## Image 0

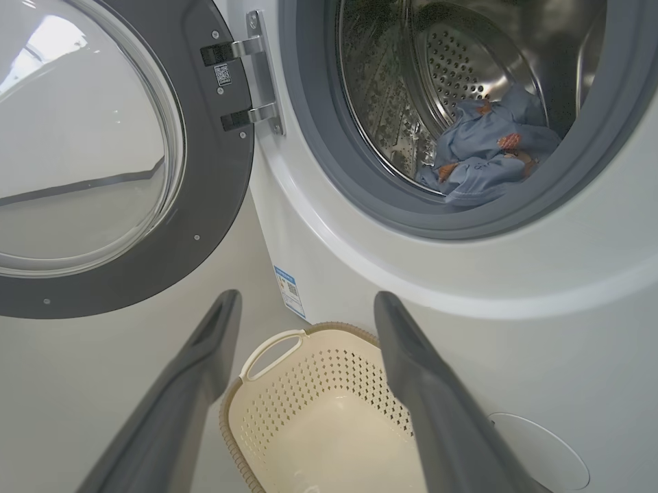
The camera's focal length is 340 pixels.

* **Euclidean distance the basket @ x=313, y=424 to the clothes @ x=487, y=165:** 41.4 cm
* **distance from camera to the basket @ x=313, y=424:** 49.2 cm
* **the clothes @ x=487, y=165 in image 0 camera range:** 33.6 cm
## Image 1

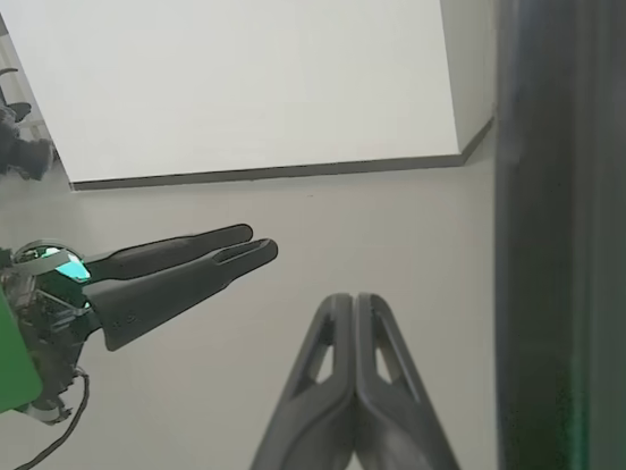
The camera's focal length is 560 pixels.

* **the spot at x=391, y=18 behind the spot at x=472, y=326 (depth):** 57.5 cm
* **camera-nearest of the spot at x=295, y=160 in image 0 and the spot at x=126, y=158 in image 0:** the spot at x=126, y=158 in image 0
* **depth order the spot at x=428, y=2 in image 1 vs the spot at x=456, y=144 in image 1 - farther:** the spot at x=456, y=144 in image 1
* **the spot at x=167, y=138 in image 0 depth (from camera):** 35.9 cm
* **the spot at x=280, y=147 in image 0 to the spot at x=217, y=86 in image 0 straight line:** 11.3 cm
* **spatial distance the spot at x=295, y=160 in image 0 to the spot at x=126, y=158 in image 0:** 20.4 cm
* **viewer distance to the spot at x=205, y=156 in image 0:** 38.9 cm
